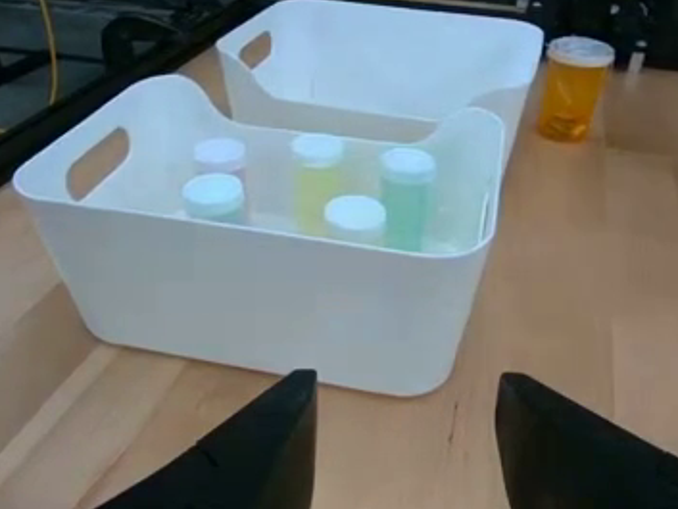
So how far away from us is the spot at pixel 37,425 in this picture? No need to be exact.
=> ~250 mm
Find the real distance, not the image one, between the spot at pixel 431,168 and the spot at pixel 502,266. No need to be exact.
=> ~77 mm
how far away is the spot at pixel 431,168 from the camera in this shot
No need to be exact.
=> ~307 mm
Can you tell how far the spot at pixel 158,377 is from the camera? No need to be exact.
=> ~273 mm
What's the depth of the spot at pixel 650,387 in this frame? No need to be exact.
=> ~271 mm
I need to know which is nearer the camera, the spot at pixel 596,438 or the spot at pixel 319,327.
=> The spot at pixel 596,438
